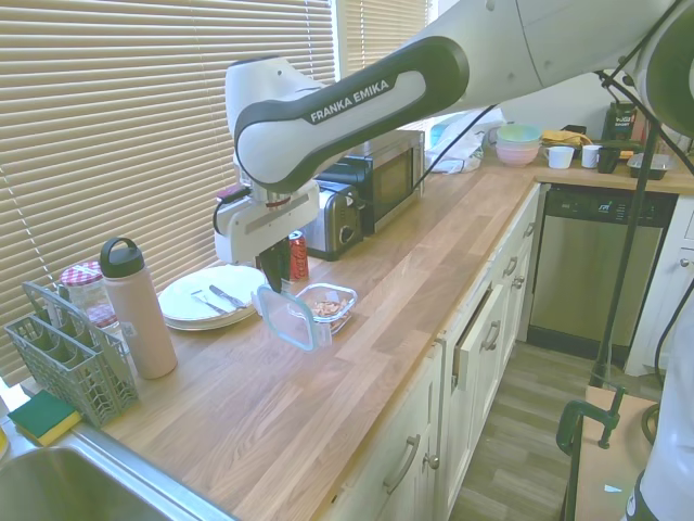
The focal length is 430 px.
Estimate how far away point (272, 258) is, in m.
0.663
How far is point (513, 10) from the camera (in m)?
0.351
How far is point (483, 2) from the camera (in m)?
0.363
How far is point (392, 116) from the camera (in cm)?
39.1
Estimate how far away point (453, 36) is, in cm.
36.5
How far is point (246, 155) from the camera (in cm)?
44.8
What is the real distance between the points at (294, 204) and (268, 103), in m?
0.236
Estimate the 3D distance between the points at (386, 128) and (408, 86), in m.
0.042
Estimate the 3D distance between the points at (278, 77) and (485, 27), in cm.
25.3
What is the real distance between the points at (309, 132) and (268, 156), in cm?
5.1
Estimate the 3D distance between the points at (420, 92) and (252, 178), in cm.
19.8
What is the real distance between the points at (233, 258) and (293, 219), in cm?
12.5
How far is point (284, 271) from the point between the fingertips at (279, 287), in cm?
3.4
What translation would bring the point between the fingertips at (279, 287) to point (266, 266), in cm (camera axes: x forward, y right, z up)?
-3.4, -1.5, 3.5
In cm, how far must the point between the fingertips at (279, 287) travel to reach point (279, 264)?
5.3
